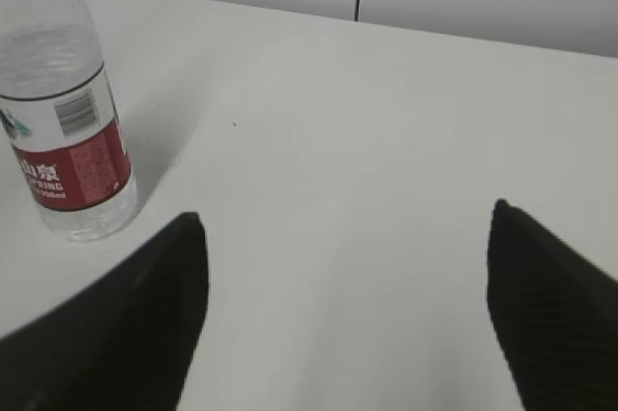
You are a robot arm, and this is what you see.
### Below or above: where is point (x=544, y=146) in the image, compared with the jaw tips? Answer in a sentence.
Point (x=544, y=146) appears above the jaw tips in the image.

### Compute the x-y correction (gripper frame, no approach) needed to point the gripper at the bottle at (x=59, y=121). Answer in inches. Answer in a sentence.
In the tool frame, pointing the fingers straight at the bottle at (x=59, y=121) calls for a shift of 6.2 inches to the left and 1.8 inches down.

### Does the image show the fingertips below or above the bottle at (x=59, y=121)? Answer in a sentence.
In the image, the fingertips are below the bottle at (x=59, y=121).

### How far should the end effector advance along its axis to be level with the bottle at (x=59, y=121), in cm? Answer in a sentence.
Along the gripper's pointing direction, the bottle at (x=59, y=121) lies ahead of the fingertips by 18.0 centimeters.

